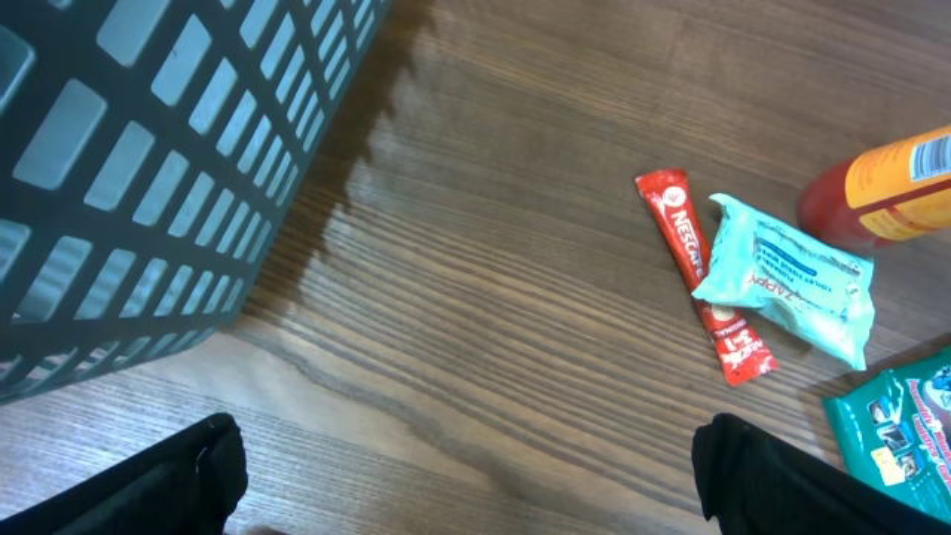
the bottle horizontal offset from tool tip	23.8 cm to the right
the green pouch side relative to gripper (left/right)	right
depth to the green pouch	31.3 cm
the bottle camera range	28.4 cm
